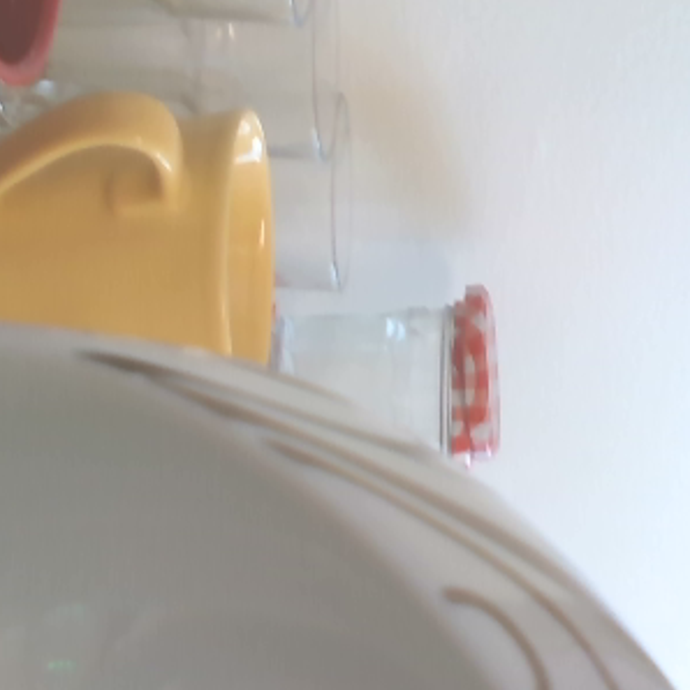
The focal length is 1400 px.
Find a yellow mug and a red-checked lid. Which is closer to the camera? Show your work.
Yellow mug: pixel (79, 244), depth: about 43.6 cm
Red-checked lid: pixel (471, 378), depth: about 63.8 cm
Compare the depths: 43.6 < 63.8
Closer: yellow mug
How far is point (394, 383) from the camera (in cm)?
64.8
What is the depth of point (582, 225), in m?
0.677
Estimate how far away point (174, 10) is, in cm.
51.0
